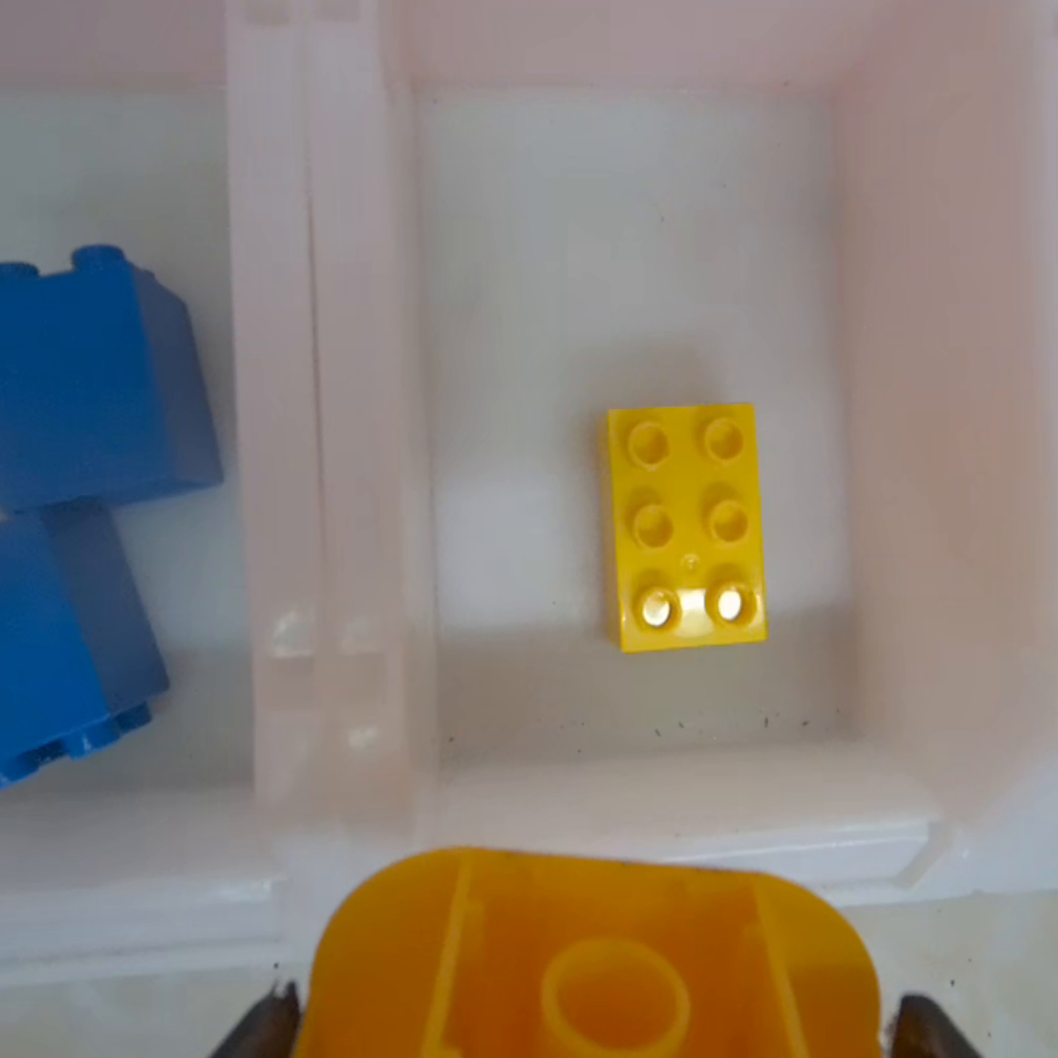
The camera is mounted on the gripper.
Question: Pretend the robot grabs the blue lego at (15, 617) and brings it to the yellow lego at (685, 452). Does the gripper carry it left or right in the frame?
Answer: right

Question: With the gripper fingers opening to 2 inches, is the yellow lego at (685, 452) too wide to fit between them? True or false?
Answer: false

